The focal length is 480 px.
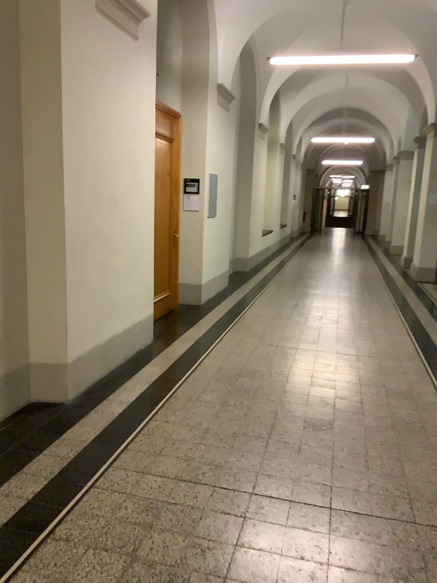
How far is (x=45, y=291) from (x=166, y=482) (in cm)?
157

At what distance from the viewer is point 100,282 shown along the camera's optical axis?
3.93m

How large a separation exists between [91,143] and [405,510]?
123 inches

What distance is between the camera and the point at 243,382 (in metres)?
4.05

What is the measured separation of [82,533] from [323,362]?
2.92 meters

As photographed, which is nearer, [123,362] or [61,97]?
[61,97]

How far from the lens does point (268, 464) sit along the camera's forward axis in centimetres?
282

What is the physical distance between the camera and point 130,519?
7.52 ft

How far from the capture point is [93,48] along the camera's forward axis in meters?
3.52

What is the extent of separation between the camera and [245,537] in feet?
7.21

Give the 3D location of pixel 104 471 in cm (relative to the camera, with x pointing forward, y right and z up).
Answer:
(266, -62, -102)

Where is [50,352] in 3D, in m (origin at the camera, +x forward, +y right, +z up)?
(3.45, -1.19, -0.48)

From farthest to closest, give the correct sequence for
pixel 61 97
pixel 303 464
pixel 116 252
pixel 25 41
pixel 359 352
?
1. pixel 359 352
2. pixel 116 252
3. pixel 61 97
4. pixel 25 41
5. pixel 303 464

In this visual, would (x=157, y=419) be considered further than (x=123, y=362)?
No

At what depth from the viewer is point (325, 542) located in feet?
7.19

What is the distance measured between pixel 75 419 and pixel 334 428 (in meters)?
1.76

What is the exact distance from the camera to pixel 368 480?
268 centimetres

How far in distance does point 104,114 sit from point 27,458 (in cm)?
255

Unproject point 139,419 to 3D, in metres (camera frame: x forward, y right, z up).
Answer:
(3.32, -0.54, -0.92)

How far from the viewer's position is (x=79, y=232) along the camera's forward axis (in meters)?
3.56

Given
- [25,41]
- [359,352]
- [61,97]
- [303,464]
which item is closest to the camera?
[303,464]

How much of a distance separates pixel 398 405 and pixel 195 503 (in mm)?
1955

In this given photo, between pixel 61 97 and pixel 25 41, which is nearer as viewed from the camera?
pixel 25 41
